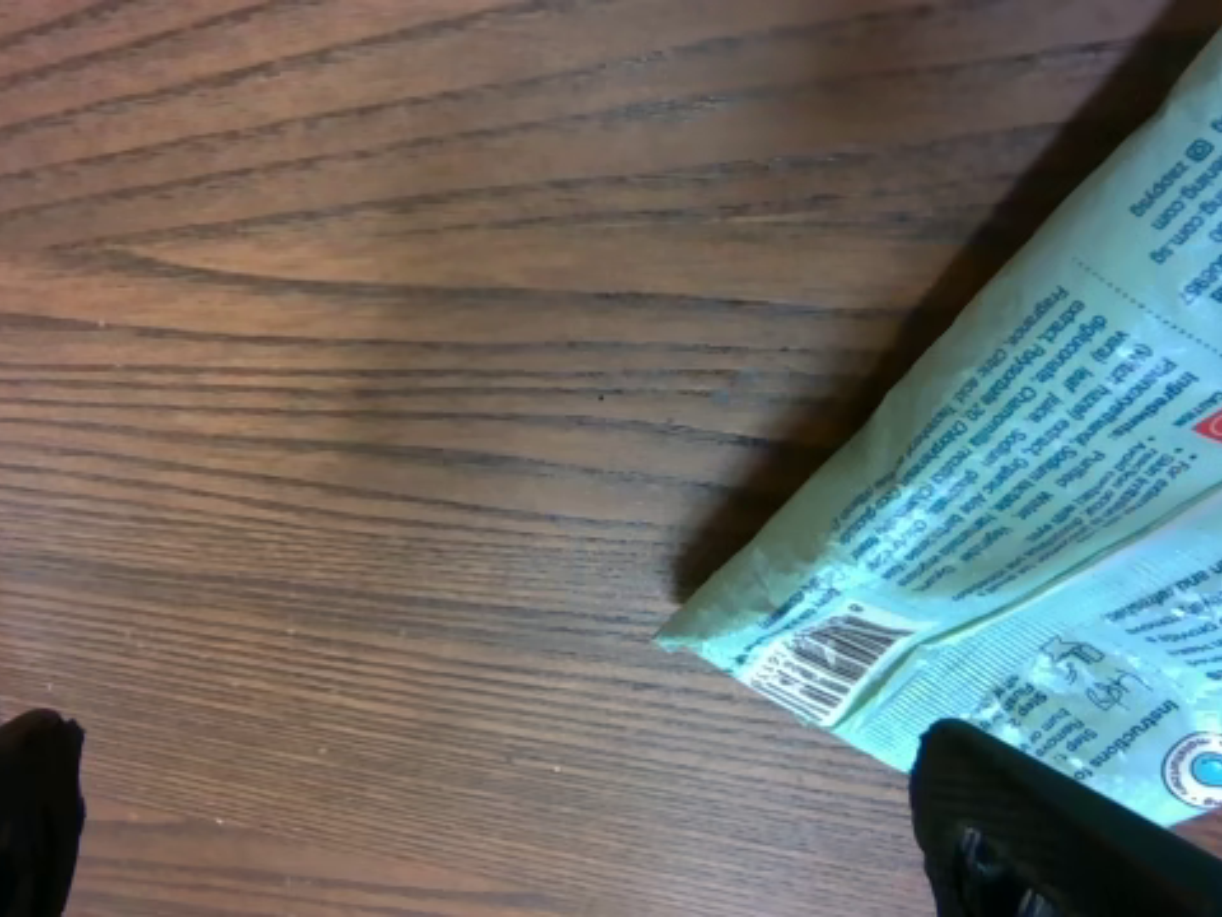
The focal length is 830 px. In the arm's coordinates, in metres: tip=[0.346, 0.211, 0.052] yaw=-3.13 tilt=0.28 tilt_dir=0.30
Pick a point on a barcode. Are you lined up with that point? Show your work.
Barcode: pixel (810, 673)
Where the gripper would land: (605, 502)
Gap right in the image ≈ 0.038 m
Gap up in the image ≈ -0.022 m
Image right, in the arm's axes = (cos(yaw), sin(yaw)) = (cos(-3.13), sin(-3.13)) = (-1.000, -0.012)
Image up, in the arm's axes = (-sin(yaw), cos(yaw)) = (0.012, -1.000)
Move = gap right * image right + gap up * image up = 0.038 * (-1.000, -0.012) + (-0.022) * (0.012, -1.000) = (-0.038, 0.022) m
New position = tip + move = (0.346, 0.211) + (-0.038, 0.022) = (0.308, 0.233) m
Distance to move = sqrt((-0.038)^2 + 0.022^2) = 0.044 m
Lined up (within 0.02 m)? 0.044 >= 0.02, so no
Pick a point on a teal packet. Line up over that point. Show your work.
Teal packet: pixel (1042, 571)
Where the gripper would land: (605, 502)
Gap right in the image ≈ 0.064 m
Gap up in the image ≈ 0.005 m, after correcting for the viewing angle (in raw pixels, the point is below the landing spot)
Image right, in the arm's axes = (cos(yaw), sin(yaw)) = (cos(-3.13), sin(-3.13)) = (-1.000, -0.012)
Image up, in the arm's axes = (-sin(yaw), cos(yaw)) = (0.012, -1.000)
Move = gap right * image right + gap up * image up = 0.064 * (-1.000, -0.012) + 0.005 * (0.012, -1.000) = (-0.064, -0.006) m
New position = tip + move = (0.346, 0.211) + (-0.064, -0.006) = (0.282, 0.205) m
Distance to move = sqrt((-0.064)^2 + (-0.006)^2) = 0.064 m
Lined up before the move (within 0.02 m)? 0.064 >= 0.02, so no
